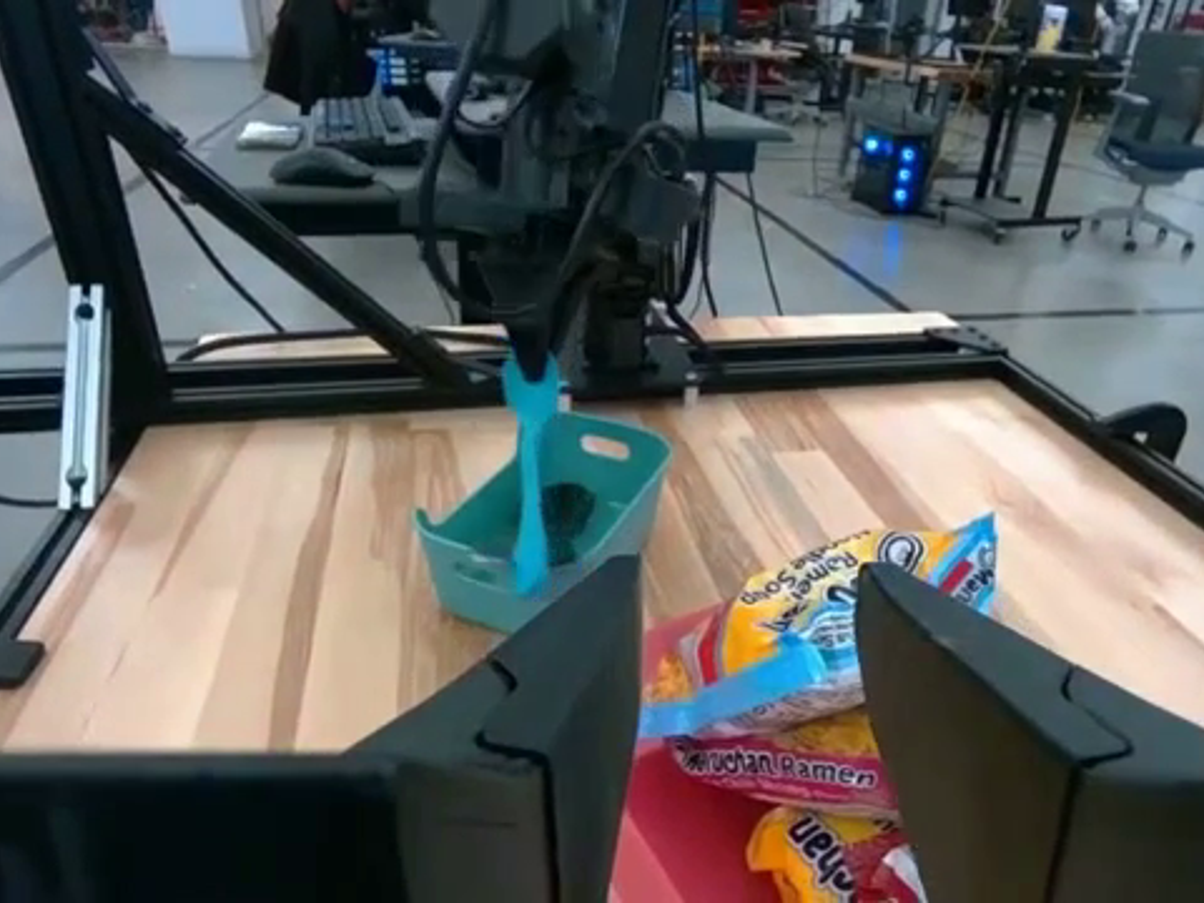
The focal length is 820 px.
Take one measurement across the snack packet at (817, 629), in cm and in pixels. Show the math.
Physical span ≈ 6.1 cm
Opposite edges: (793, 562), (846, 708)
Apparent span = √((846 − 793)² + (708 − 562)²) = 155 px
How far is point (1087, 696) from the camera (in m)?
0.068
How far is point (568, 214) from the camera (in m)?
0.432
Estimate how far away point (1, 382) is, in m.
0.613
